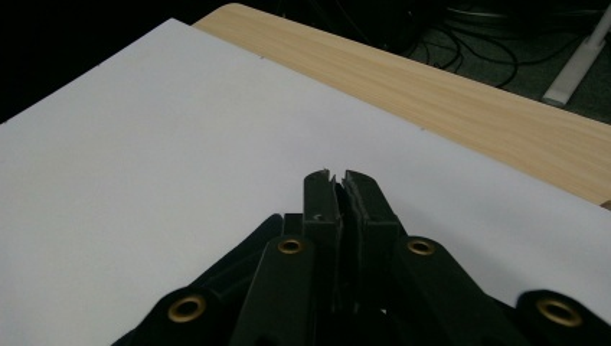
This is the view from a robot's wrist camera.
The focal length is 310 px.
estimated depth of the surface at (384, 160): 24.1 cm.
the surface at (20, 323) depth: 21.7 cm.
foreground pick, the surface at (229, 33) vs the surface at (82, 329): The surface at (82, 329).
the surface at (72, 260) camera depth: 24.0 cm.
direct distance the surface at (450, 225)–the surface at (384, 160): 6.7 cm.
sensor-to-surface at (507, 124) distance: 26.7 cm.
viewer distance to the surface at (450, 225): 20.2 cm.
